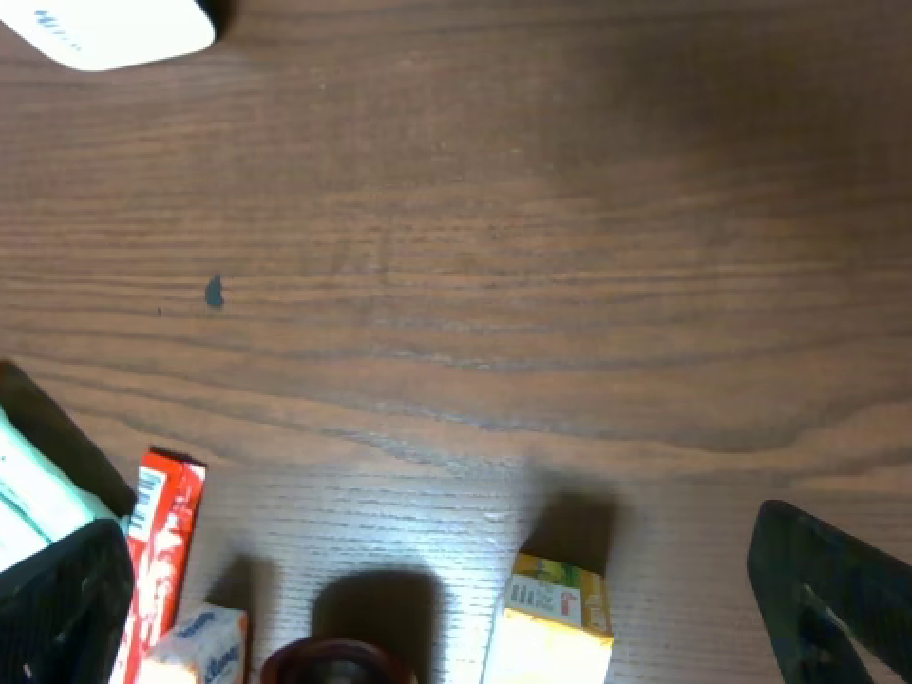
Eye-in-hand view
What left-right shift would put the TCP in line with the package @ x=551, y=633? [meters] 0.043 meters to the right or so.
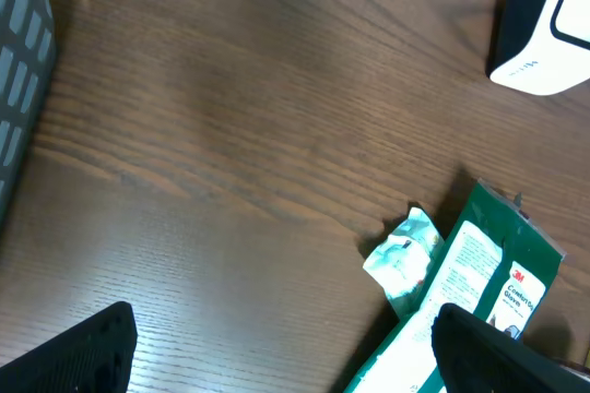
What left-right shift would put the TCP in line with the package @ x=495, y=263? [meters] 0.200 meters to the right or so.
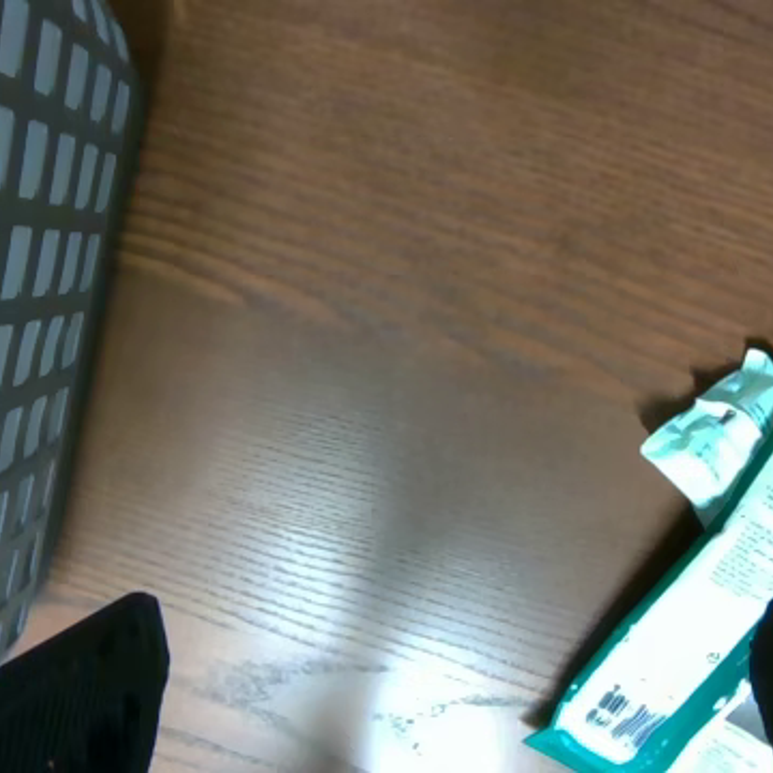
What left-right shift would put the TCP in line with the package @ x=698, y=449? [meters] 0.127 meters to the right or so.
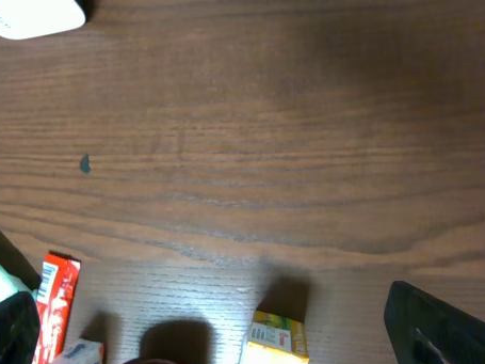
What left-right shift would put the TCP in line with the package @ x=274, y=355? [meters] 0.043 meters to the right or so.
